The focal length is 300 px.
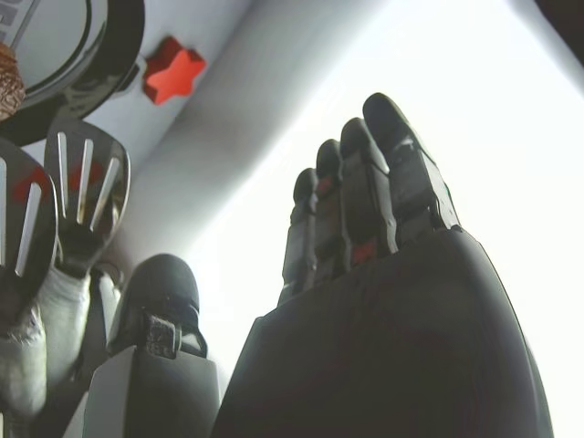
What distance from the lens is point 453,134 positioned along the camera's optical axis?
31.7 cm

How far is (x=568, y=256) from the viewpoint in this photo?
12.70 inches

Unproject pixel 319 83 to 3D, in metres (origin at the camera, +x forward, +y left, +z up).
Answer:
(0.327, -0.008, 0.162)

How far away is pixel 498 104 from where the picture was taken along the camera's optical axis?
0.295 metres

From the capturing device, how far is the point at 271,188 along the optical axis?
0.387 m

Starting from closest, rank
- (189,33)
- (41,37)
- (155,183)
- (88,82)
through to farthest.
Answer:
(41,37)
(88,82)
(189,33)
(155,183)

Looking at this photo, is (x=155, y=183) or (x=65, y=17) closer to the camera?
(x=65, y=17)

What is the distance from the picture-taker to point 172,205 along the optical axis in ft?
1.347

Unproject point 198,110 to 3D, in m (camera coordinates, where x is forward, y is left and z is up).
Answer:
(0.357, 0.135, 0.145)

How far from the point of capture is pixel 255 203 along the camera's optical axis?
1.306ft

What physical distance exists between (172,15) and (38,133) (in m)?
0.134

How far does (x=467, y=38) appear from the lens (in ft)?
0.927

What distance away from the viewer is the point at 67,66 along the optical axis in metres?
0.201

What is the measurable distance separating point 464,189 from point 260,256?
272 millimetres

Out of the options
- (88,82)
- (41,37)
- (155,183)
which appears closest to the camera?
(41,37)

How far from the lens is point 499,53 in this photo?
281mm

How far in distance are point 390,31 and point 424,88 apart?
6.5cm

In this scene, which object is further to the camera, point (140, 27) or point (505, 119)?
point (505, 119)

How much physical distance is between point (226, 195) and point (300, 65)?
181mm

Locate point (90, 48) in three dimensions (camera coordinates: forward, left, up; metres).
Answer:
(0.201, 0.151, 0.126)

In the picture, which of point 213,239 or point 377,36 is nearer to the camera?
point 377,36

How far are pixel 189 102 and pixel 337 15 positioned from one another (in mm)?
189

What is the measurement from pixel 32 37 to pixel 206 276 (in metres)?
0.331
